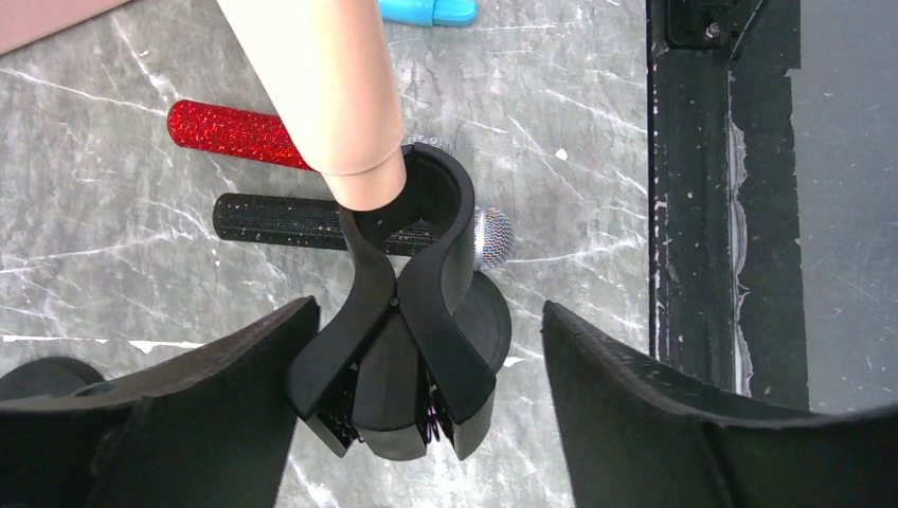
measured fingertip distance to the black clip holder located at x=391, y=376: 3.3 centimetres
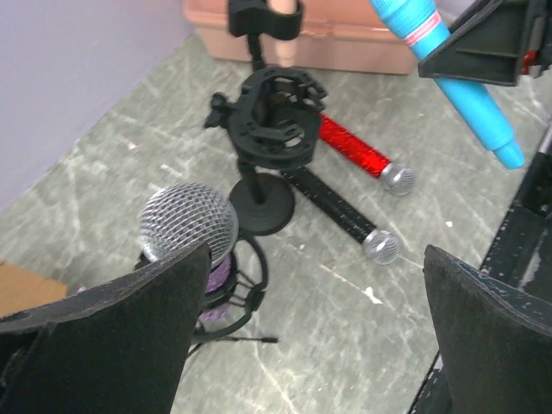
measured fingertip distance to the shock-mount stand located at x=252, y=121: 22.6 centimetres
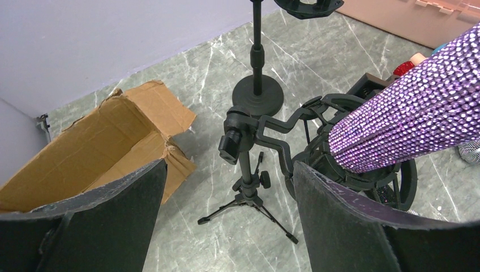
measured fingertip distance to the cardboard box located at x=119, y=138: 37.6 centimetres
